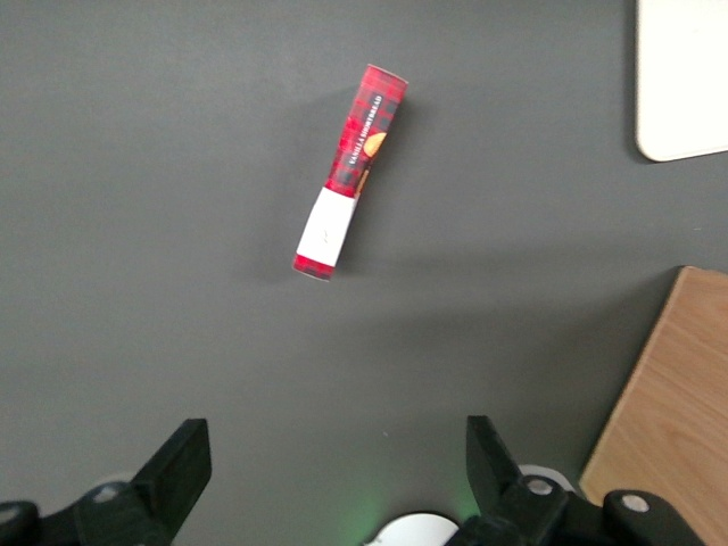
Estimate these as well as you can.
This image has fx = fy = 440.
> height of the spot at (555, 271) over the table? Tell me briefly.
Its height is 0.0 centimeters.
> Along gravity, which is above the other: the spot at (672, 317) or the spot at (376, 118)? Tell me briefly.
It's the spot at (376, 118).
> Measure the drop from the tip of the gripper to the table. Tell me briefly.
I'd estimate 39.3 centimeters.
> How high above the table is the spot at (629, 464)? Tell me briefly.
It's 7.6 centimeters up.
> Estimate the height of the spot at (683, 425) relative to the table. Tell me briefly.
Its height is 10.9 centimeters.
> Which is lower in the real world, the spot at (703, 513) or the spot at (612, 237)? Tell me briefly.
It's the spot at (612, 237).
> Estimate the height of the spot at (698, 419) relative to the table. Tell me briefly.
Its height is 11.9 centimeters.
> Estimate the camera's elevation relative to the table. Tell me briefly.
It's 53.7 centimeters up.
